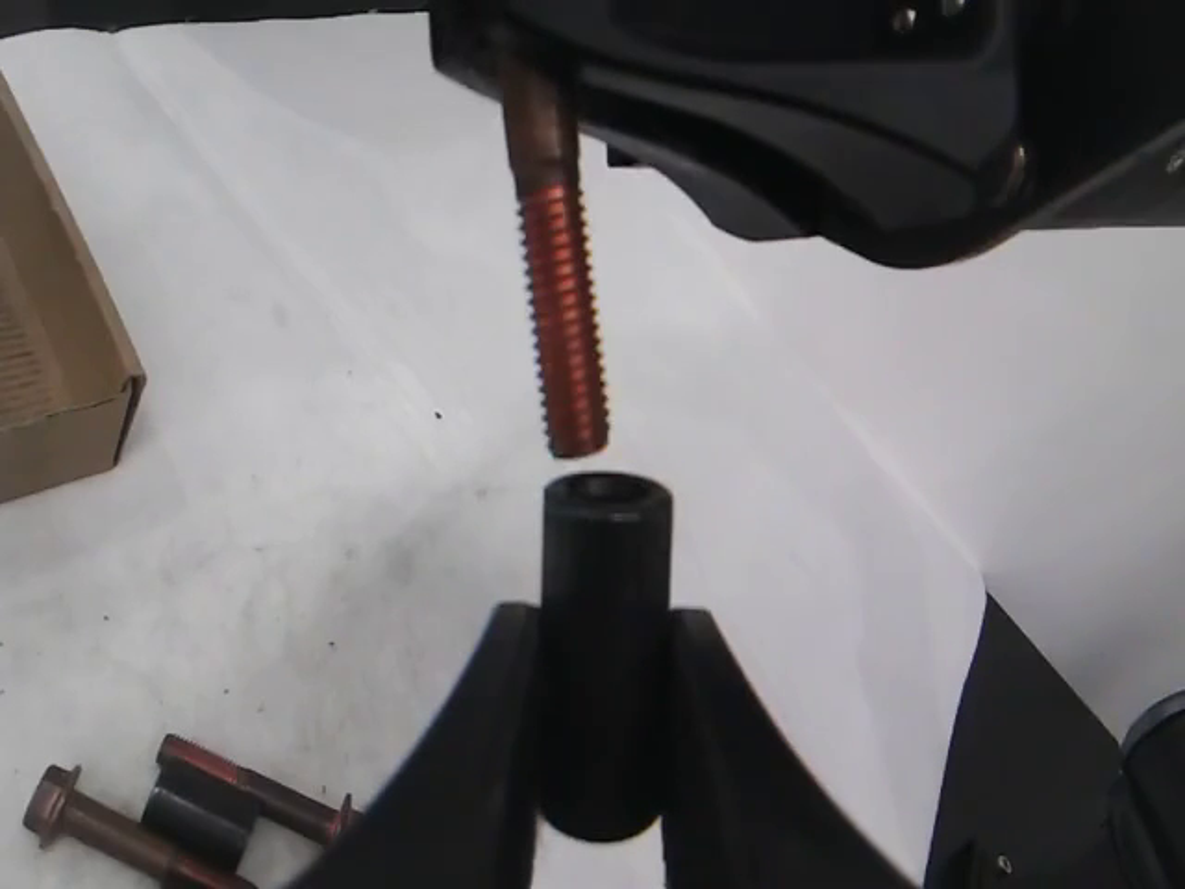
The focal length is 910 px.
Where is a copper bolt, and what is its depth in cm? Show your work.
Pixel: (541, 121)
Edges: (534, 70), (582, 455)
Span in pixels = √((582 − 534)² + (455 − 70)²) = 388 px
Physical span ≈ 4.1 cm
Depth = focal length × physical span / span in pixels = 910 × 4.1 / 388 = 9.6 cm
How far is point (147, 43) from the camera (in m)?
0.444
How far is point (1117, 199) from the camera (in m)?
0.110
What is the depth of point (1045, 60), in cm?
10.2
